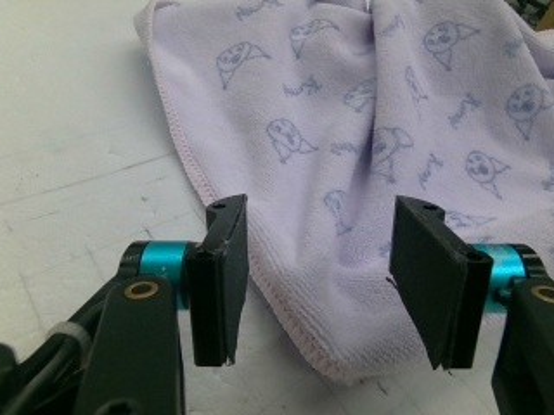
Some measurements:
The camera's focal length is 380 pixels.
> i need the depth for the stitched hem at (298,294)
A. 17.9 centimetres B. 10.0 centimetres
B
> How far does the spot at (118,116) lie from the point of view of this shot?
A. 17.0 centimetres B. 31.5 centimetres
A
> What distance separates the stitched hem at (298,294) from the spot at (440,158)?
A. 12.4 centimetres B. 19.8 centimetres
A
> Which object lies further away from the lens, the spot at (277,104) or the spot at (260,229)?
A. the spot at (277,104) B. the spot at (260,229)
A
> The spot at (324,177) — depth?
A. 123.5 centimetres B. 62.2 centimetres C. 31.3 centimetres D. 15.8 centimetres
D
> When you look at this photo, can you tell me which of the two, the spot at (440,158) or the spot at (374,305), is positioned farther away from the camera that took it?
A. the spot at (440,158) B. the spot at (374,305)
A
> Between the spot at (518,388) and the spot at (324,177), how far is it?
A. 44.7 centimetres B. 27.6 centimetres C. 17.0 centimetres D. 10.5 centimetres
D
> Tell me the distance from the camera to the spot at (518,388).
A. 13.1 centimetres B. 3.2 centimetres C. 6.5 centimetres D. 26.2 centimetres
C
